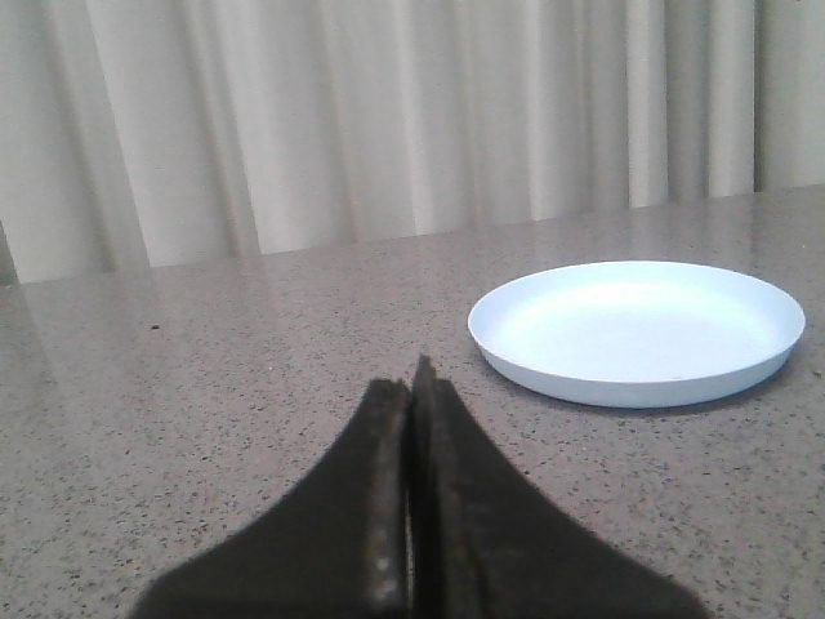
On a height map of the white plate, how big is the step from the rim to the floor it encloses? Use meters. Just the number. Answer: 0.019
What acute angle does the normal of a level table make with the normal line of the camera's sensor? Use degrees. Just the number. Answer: 70
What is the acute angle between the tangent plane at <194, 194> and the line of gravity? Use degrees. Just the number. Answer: 3
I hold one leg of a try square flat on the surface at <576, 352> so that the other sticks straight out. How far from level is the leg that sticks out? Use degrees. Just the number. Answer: 89
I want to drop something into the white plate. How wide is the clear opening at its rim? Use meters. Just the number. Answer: 0.178
